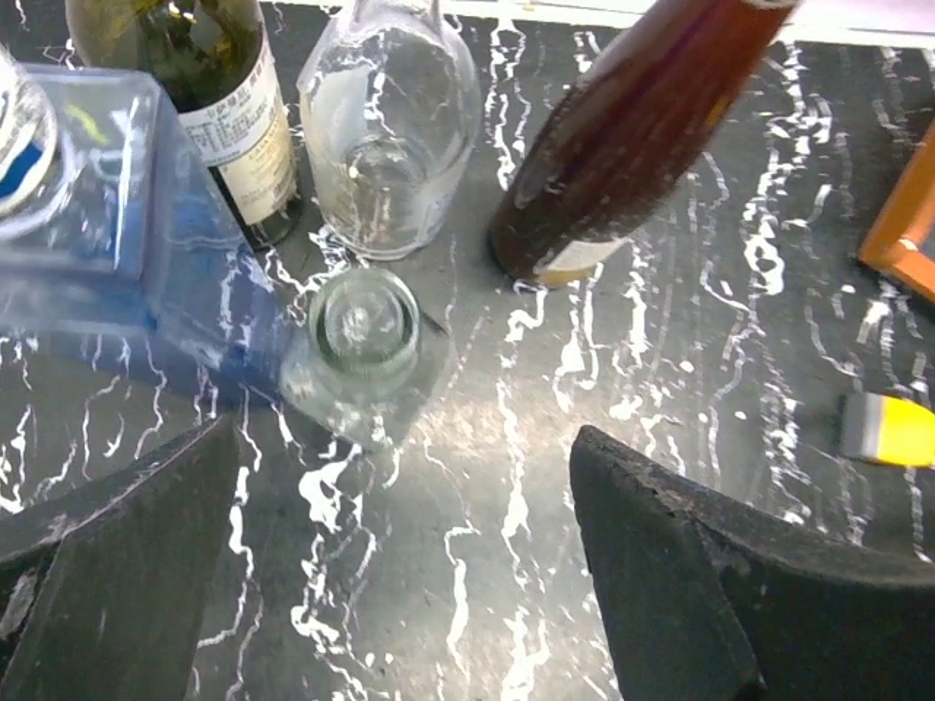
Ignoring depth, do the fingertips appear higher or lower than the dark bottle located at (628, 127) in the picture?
Lower.

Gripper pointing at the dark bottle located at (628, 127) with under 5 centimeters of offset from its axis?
No.

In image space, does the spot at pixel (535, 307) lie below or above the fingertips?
Above.

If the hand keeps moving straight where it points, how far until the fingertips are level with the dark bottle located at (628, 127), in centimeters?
15.1 centimeters.

